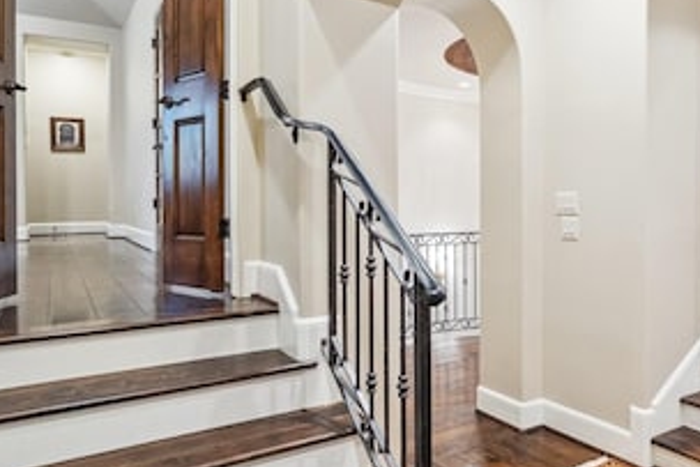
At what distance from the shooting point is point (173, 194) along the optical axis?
10.0 feet

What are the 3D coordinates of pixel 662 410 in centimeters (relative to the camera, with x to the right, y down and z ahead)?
(161, 91, 267)

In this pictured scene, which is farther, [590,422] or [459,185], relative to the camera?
[459,185]

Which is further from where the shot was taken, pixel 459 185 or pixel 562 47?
pixel 459 185

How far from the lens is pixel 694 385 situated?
2786 millimetres

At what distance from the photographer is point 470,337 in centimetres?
570

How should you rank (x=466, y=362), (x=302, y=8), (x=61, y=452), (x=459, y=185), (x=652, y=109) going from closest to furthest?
(x=61, y=452) → (x=302, y=8) → (x=652, y=109) → (x=466, y=362) → (x=459, y=185)

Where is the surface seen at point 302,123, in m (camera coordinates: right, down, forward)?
(-0.14, -0.40, 2.09)

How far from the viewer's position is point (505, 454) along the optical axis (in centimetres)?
294

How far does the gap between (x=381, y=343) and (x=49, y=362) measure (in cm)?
109

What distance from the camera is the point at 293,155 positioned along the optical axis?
226 cm

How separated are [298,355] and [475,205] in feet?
23.5

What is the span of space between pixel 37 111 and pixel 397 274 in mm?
8173

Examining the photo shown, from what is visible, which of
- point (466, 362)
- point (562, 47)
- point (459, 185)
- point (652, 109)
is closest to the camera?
point (652, 109)

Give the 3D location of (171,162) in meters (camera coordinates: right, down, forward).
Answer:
(-0.86, -0.37, 3.09)

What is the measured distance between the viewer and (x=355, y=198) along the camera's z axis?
2.13 meters

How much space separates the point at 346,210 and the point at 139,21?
5.45m

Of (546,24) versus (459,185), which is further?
(459,185)

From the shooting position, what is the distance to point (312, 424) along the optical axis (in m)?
1.98

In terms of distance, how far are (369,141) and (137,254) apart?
3.70 m

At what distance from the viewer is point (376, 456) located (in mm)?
1842

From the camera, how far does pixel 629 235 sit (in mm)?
2684

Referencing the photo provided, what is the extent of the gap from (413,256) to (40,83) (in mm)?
8396
